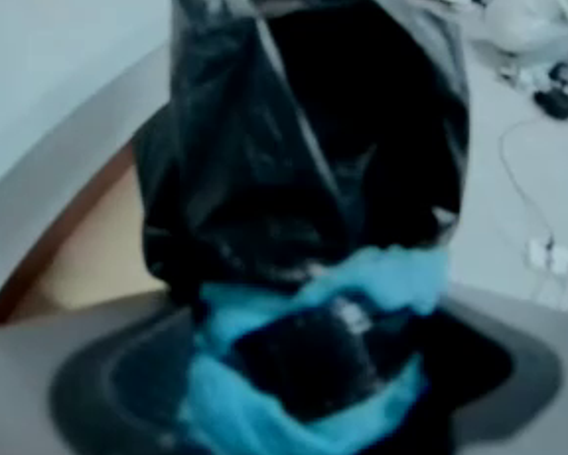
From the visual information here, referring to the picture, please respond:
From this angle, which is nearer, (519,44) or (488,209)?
(488,209)

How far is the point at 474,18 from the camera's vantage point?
5.369ft

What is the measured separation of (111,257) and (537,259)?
1.06m

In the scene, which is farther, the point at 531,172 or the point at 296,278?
the point at 531,172

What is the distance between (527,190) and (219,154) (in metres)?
1.21

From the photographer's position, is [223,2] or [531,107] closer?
[223,2]

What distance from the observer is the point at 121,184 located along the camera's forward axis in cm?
31.7

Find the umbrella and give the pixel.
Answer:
[308,123]

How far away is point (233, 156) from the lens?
75mm

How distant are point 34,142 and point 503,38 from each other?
1.90 metres

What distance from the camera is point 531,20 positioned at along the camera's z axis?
3.121ft

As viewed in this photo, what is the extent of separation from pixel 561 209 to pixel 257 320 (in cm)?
123.1

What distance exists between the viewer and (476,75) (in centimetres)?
124.9

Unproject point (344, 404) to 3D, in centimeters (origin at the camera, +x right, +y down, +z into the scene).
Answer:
(1.8, 5.7, 9.3)

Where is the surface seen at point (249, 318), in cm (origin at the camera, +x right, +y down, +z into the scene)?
(-1.0, 2.6, 8.7)

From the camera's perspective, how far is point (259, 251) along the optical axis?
0.269ft

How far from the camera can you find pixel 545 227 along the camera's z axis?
810mm

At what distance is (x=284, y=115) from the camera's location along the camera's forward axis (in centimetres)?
6.9
